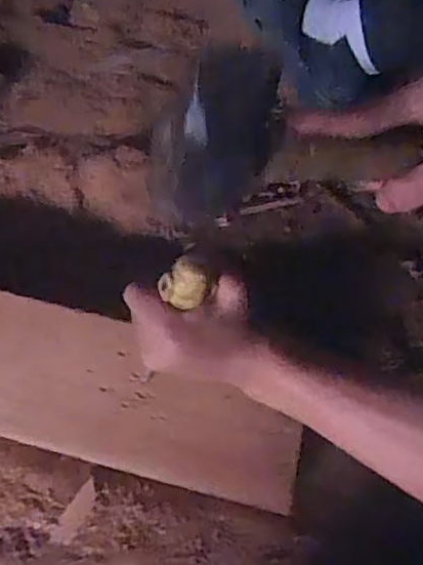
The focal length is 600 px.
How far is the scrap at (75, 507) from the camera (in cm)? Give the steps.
Edges: (93, 477), (51, 541)
Real span ≈ 6.6 cm
Span in pixels = sqrt((93 - 51)^2 + (541 - 477)^2) = 77 px
Distance = focal length * real span / span in pixels = 600 * 6.6 / 77 = 51.4 cm
